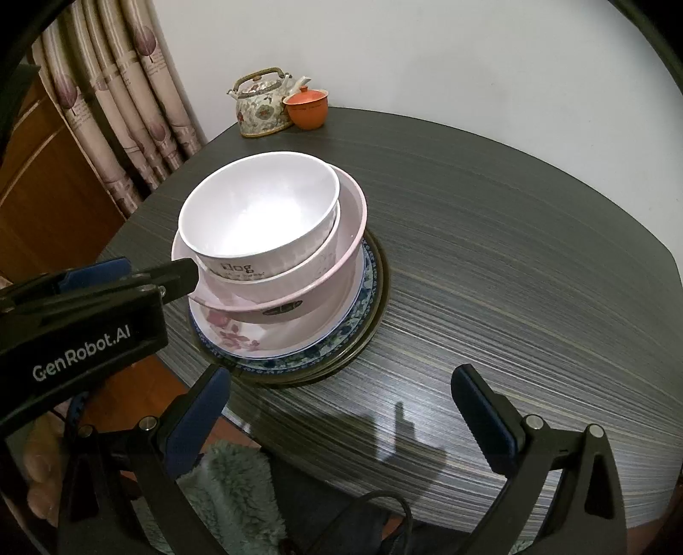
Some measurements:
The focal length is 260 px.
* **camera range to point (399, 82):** 15.4 inches
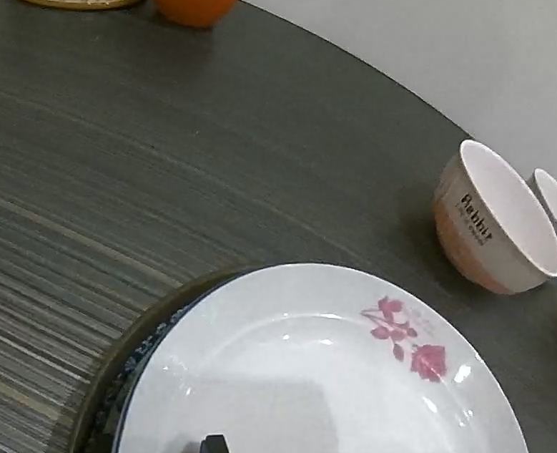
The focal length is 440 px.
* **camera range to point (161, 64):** 11.8 inches
